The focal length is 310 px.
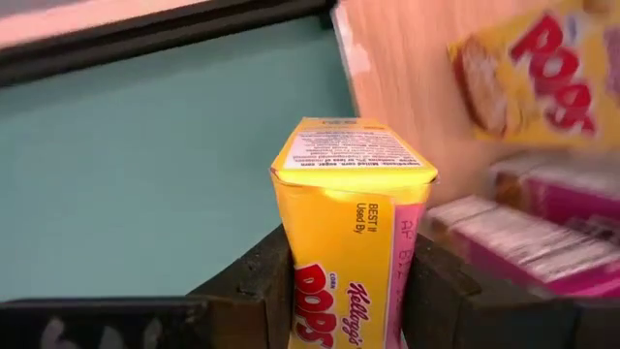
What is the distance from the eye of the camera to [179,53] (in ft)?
0.76

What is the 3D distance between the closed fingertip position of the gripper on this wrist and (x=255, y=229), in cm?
17.0

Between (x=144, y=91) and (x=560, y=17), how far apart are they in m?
0.26

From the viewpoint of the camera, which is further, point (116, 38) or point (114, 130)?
point (114, 130)

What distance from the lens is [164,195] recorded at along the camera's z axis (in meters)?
0.25

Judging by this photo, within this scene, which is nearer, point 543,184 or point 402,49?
point 543,184

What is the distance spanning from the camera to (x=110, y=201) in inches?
9.69

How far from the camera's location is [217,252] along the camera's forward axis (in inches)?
10.48

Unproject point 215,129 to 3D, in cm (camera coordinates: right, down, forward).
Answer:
(-7.7, -3.8, 24.7)

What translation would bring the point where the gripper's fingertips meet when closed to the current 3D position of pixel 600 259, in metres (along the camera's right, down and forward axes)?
(0.115, 0.016, 0.025)

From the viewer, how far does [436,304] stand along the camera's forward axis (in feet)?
0.22

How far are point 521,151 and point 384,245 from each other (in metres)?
0.22

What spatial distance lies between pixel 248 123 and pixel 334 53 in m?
0.09

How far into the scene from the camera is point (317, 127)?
11.7 cm

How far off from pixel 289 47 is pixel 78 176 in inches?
7.51

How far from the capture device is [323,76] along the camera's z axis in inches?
9.83

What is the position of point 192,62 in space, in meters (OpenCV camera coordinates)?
(-0.091, -0.087, 0.235)

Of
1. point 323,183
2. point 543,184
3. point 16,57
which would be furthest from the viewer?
point 16,57

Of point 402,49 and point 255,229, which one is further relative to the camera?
point 255,229

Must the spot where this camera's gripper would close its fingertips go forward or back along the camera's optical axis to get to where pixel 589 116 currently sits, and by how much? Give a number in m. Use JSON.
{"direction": "forward", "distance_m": 0.033}

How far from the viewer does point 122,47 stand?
0.22 meters

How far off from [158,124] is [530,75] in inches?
9.66

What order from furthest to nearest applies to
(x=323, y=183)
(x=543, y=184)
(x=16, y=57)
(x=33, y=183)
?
(x=33, y=183), (x=16, y=57), (x=543, y=184), (x=323, y=183)

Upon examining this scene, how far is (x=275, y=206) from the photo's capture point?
10.45 inches

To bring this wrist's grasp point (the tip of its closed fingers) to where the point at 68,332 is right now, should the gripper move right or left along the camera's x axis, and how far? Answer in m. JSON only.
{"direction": "left", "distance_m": 0.038}

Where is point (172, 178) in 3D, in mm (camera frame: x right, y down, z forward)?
(-112, 1, 250)

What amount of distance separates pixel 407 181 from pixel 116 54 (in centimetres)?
23.9
